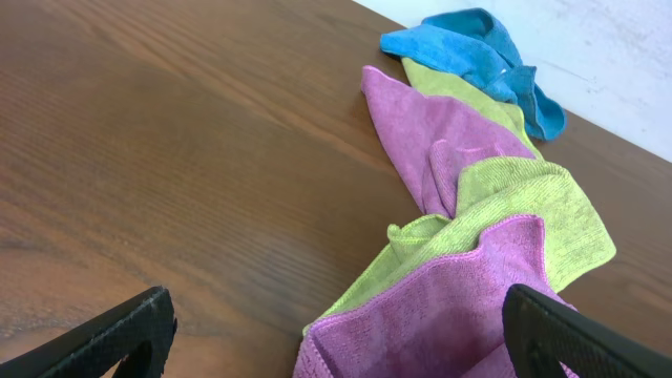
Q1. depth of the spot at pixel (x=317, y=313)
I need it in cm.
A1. 21.8 centimetres

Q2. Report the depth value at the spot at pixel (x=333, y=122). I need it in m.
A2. 0.342 metres

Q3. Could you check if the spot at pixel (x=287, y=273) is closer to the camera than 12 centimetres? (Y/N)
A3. N

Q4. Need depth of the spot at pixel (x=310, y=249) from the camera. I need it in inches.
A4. 9.7 inches

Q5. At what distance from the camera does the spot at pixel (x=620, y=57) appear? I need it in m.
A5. 0.502 metres

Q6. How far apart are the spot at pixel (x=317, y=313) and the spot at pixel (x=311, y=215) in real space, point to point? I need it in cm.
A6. 7.5 centimetres

